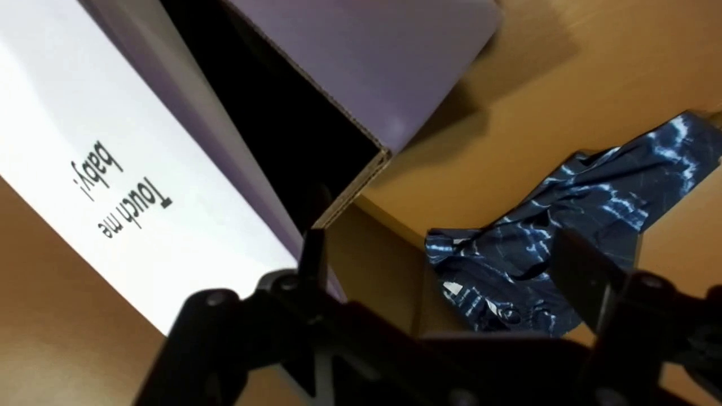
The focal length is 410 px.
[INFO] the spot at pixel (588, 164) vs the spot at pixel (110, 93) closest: The spot at pixel (110, 93).
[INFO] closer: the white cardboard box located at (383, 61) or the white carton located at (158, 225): The white cardboard box.
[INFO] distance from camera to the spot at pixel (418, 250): 0.66 metres.
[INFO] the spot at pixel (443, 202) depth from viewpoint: 0.59 metres.
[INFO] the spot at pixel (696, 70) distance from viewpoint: 0.43 metres.
